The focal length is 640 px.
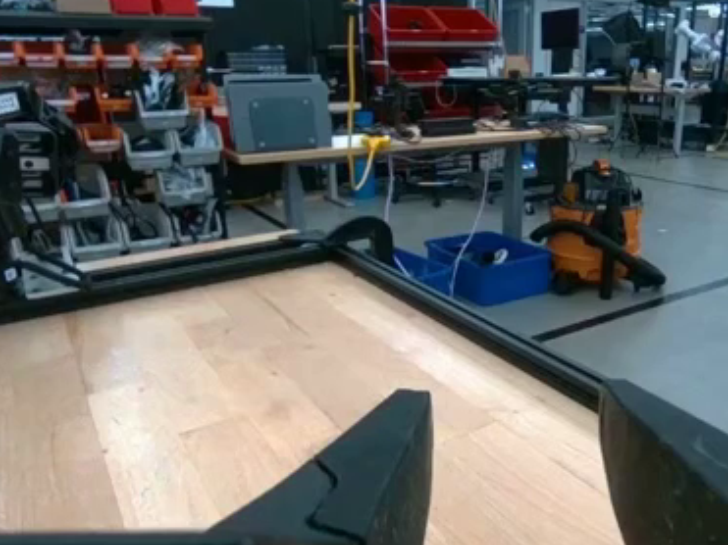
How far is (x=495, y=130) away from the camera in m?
3.024

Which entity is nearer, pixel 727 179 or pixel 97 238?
pixel 97 238

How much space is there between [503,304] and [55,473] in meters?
2.464

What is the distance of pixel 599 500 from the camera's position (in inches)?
13.26

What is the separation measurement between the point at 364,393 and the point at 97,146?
1896 millimetres

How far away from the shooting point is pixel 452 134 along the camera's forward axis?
2.934 meters

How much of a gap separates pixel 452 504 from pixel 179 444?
19.4 centimetres

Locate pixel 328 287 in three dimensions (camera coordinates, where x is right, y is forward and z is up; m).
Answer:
(-0.037, 0.724, -0.017)

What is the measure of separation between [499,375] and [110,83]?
200.2cm

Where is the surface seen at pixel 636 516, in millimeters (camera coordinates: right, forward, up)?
(38, 84, -34)

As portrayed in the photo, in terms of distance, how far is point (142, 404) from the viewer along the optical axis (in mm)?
500

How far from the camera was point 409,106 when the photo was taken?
3034 mm

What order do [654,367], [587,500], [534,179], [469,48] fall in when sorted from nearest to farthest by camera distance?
[587,500] → [654,367] → [534,179] → [469,48]

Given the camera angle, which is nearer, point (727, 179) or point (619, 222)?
point (619, 222)

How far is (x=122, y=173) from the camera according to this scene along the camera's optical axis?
225.9cm

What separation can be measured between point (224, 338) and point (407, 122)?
2.472 m

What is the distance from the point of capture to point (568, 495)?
13.59 inches

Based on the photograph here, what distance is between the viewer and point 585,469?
365 millimetres

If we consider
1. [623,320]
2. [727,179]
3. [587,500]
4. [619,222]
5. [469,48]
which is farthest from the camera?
[727,179]

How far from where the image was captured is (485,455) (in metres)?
0.392

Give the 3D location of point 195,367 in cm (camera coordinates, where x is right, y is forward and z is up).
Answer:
(-13.9, 55.6, -8.1)

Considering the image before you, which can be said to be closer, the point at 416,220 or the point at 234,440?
the point at 234,440

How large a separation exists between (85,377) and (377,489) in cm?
54.2
